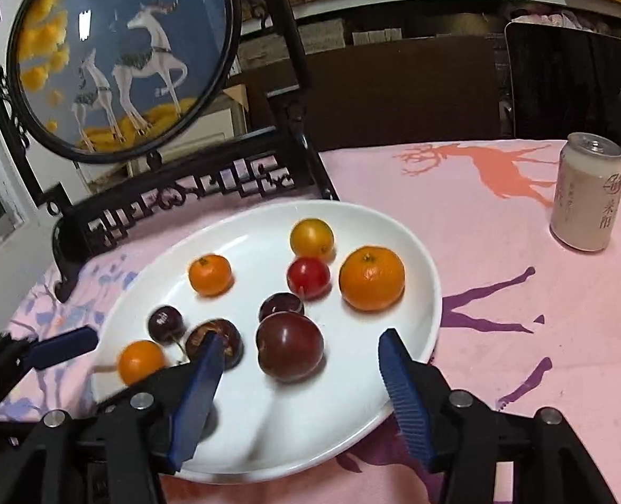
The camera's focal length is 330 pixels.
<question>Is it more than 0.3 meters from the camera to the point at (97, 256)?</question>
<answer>yes</answer>
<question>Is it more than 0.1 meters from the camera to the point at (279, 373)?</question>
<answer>yes</answer>
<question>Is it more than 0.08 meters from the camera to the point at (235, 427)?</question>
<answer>yes</answer>
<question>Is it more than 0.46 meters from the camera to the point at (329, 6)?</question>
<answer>yes</answer>
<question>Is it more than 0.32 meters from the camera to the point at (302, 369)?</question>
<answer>no</answer>
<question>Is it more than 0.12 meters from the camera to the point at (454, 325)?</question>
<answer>yes</answer>
